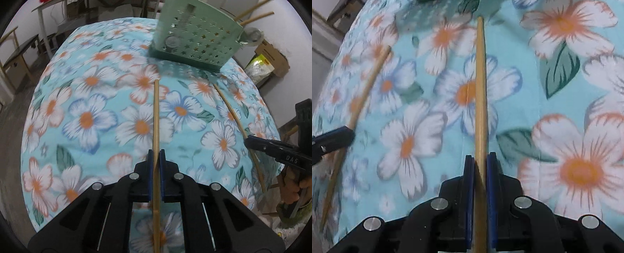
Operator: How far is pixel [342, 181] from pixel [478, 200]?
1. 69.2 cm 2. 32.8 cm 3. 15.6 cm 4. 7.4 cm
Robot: 3. 15.6 cm
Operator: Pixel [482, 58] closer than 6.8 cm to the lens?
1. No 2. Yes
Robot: 1. No
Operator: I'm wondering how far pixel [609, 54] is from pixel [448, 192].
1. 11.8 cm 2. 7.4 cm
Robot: 1. 11.8 cm
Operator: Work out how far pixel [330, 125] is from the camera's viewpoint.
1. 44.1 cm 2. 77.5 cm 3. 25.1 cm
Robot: 3. 25.1 cm
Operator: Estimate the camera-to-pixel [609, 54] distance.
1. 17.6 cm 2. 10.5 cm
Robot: 2. 10.5 cm
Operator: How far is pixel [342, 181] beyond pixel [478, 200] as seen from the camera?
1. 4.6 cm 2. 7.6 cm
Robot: 2. 7.6 cm
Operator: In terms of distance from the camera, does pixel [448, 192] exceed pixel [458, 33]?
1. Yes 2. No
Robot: 2. No
